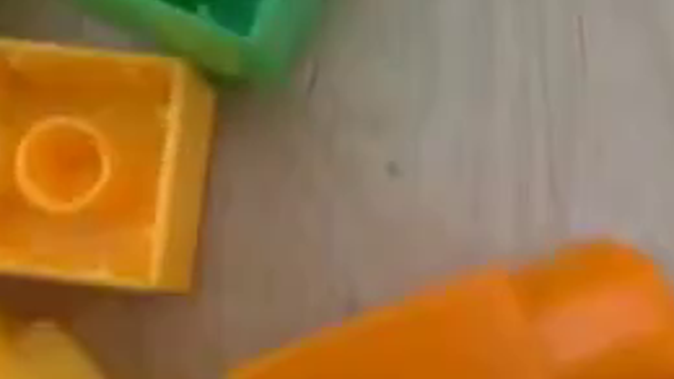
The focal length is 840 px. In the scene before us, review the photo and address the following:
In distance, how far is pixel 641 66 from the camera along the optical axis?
13.0 centimetres

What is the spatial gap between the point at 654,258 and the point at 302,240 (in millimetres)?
54

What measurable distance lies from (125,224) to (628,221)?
0.074 meters

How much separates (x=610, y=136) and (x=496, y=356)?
4.9cm

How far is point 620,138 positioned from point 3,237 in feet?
0.292

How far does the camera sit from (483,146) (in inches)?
5.08

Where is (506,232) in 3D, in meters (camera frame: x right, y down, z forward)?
(0.026, 0.007, 0.127)

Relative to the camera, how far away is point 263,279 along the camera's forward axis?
0.128 meters

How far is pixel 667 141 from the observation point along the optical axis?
5.03 inches

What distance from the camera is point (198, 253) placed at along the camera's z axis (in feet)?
0.424

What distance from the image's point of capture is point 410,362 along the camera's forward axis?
96mm

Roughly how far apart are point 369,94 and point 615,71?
0.038 m

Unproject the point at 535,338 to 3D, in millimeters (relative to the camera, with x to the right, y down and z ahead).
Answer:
(23, 18, 97)

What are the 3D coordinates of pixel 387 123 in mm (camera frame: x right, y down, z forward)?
(8, -10, 130)

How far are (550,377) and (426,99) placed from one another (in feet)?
0.166

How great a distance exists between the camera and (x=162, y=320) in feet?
0.420

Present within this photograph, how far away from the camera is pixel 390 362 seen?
0.097 metres

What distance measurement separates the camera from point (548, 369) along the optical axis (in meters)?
0.096
